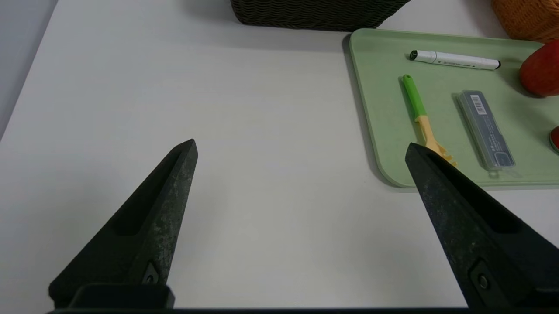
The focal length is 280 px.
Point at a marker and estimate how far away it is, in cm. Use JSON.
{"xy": [431, 57], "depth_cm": 43.4}
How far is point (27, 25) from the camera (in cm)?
35.1
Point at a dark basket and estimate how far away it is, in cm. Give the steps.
Position in the image: (346, 15)
Endpoints: (236, 15), (390, 15)
Span in the image = 390 - 236 = 154 px
Actual span ≈ 22.9 cm
Distance from the camera = focal length × actual span / span in the image = 280 × 22.9 / 154 = 41.6 cm
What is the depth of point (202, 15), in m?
0.428
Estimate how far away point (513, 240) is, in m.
0.074
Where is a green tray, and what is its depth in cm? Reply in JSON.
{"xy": [526, 114], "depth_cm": 42.7}
